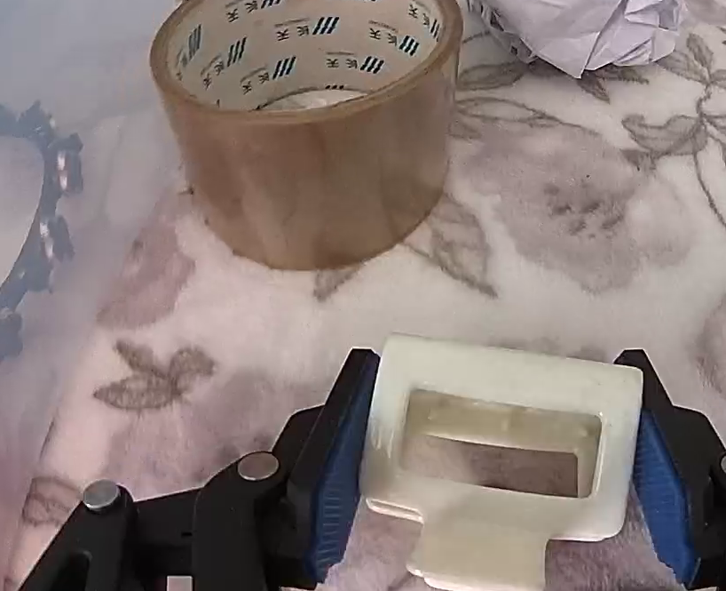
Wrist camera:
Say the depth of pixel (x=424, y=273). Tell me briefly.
0.149 meters or so.
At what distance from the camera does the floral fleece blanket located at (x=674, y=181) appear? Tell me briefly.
0.158 meters or so.
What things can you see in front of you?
I can see a roll of brown packing tape, crumpled white paper, an off-white object with a rectangular opening, a floral cloth, part of a dark jagged-edged object on the left, and my black and blue gripper fingers.
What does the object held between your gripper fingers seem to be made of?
Off-white plastic.
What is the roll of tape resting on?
The roll of tape is resting on a soft cloth with a floral pattern.
